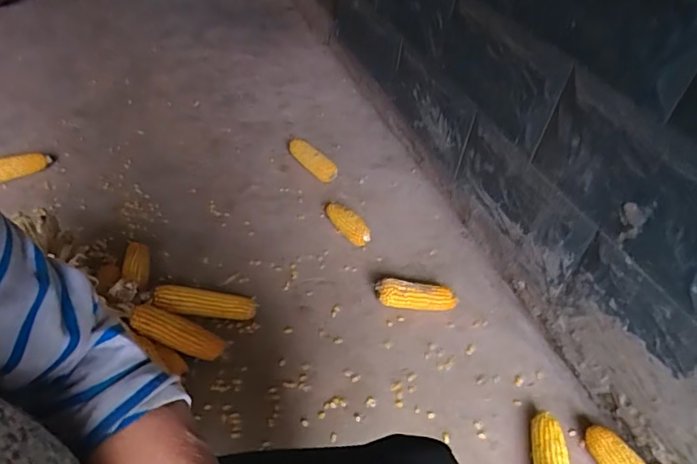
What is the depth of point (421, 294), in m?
1.077
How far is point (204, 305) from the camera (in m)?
1.001
